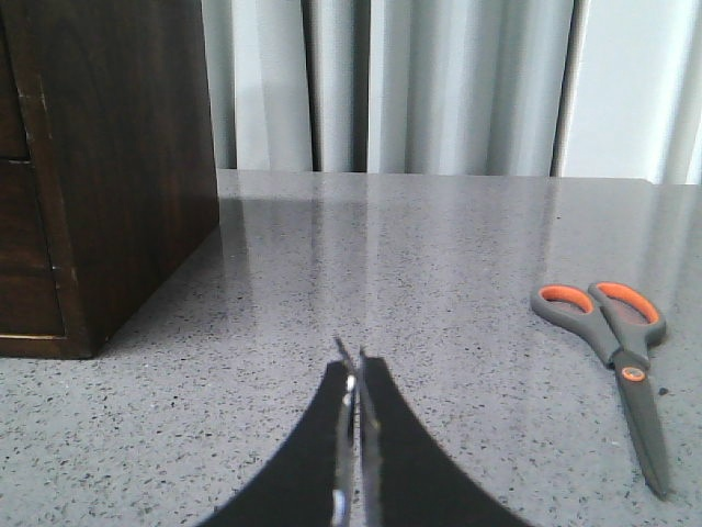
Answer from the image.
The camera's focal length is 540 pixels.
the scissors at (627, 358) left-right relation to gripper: right
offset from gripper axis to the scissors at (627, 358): right 15.4 centimeters, down 9.0 centimeters
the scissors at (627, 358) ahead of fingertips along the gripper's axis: 16.1 centimeters
